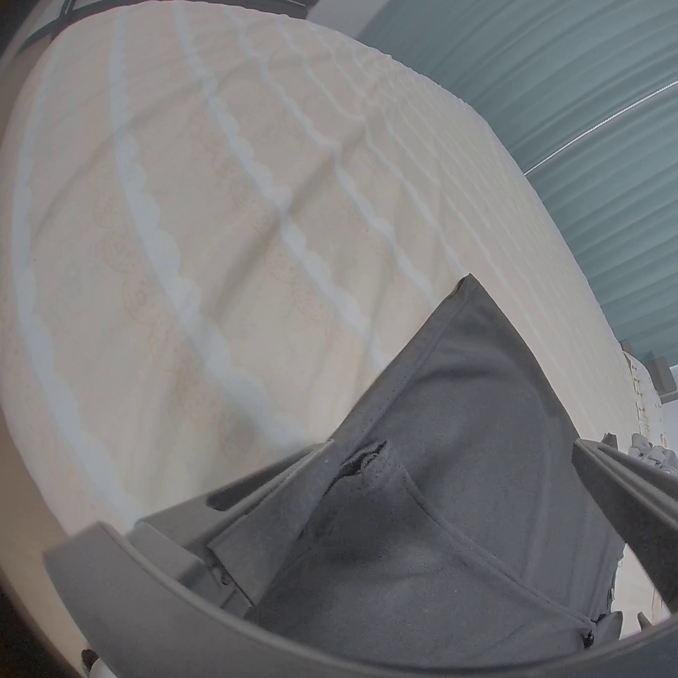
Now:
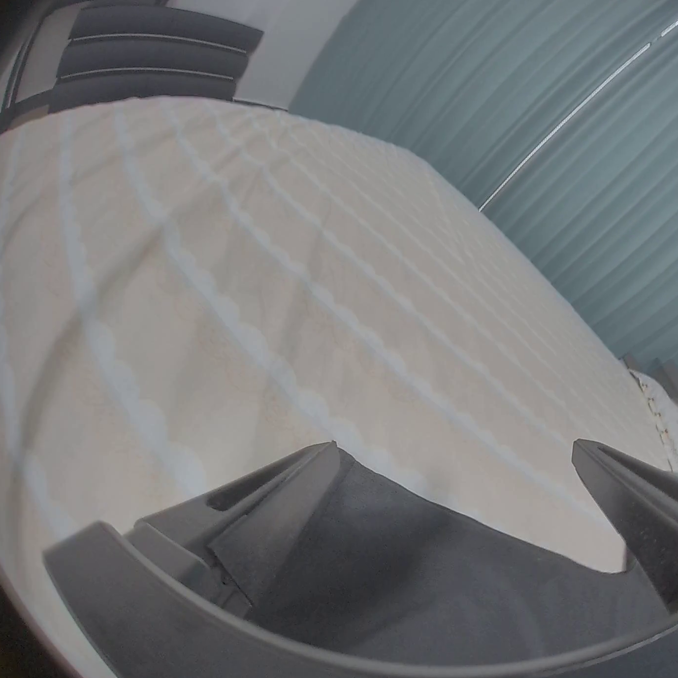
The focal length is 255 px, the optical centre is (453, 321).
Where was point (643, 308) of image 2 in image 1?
[649, 302]
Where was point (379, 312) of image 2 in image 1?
[476, 223]
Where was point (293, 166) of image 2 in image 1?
[410, 110]
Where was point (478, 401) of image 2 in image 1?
[525, 295]
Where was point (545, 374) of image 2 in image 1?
[561, 307]
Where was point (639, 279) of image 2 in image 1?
[651, 274]
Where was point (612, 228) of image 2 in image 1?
[637, 222]
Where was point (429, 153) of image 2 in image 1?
[483, 115]
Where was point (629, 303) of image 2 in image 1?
[637, 294]
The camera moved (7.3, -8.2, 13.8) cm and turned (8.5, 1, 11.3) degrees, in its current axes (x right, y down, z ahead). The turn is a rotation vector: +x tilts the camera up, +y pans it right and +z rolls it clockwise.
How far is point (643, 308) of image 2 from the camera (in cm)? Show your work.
Same point in image 1: (649, 302)
Lens distortion: too large to triangulate
Estimated depth ~ 138.8 cm
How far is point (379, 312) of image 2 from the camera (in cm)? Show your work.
Same point in image 1: (476, 223)
Lens distortion: small
Corrected for the turn = (476, 223) rotated by (-8.5, -1, -11.3) degrees = (455, 262)
Shift in x = 455 - 379 = 76 px
Pixels from centre = 455 - 453 = 2 px
Depth = (focal length * move right - pixels from centre * move ahead) / shift = (255 * 7.3 - 2 * 13.8) / 76 = (1861.5 - 27.6) / 76 = 1833.9 / 76 = 24.1 cm
